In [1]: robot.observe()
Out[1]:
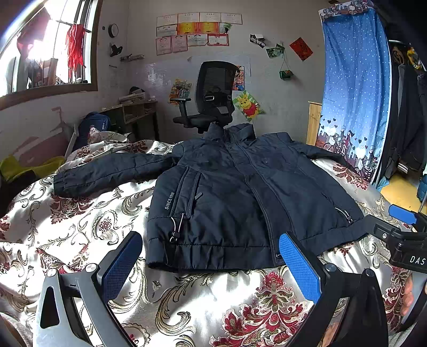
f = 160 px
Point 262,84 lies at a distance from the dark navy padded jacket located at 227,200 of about 7.4 ft.
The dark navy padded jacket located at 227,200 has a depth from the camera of 1.0 ft.
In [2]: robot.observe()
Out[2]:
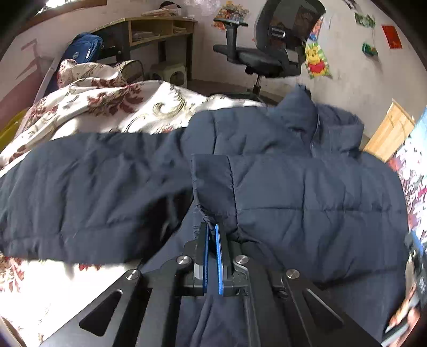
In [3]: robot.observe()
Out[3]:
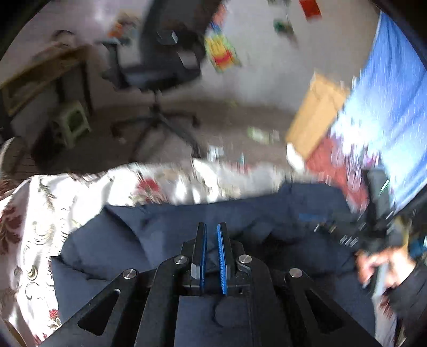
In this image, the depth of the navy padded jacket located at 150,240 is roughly 0.6 ft.
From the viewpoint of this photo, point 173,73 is 1.9 ft away.
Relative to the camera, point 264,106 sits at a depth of 6.0 ft.
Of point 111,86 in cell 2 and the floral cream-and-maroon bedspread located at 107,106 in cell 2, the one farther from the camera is point 111,86 in cell 2.
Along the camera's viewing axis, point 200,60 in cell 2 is 4.5 ft out.
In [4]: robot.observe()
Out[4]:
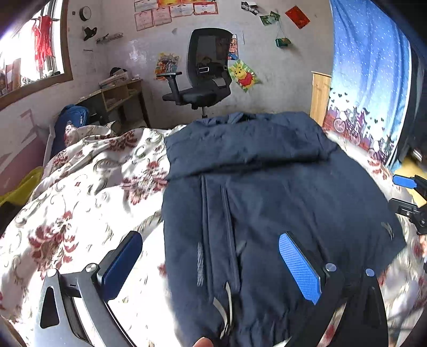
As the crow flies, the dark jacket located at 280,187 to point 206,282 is 0.7 ft.
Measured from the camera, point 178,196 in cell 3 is 0.9 ft away.
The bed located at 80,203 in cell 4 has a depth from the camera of 1.0 ft.
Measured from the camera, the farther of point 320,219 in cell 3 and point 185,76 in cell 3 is point 185,76 in cell 3.
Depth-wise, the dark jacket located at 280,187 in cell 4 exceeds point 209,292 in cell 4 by 0.5 ft.
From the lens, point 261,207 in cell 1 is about 1.0 ft away.
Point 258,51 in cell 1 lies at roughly 5.4 ft from the camera.
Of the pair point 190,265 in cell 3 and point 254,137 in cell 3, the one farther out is point 254,137 in cell 3.
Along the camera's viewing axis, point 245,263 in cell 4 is 0.6 ft out.
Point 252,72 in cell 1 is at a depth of 5.9 ft.
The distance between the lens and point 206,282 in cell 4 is 0.5 ft.
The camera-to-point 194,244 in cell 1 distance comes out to 0.8 ft.
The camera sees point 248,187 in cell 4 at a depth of 1.0 ft.
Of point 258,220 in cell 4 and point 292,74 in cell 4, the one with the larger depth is point 292,74 in cell 4.
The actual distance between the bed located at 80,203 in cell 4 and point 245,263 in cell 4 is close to 1.3 ft.
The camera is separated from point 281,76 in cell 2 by 2.4 ft.
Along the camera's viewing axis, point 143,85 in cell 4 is 5.3 ft out.
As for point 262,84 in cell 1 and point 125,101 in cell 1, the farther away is point 262,84 in cell 1.
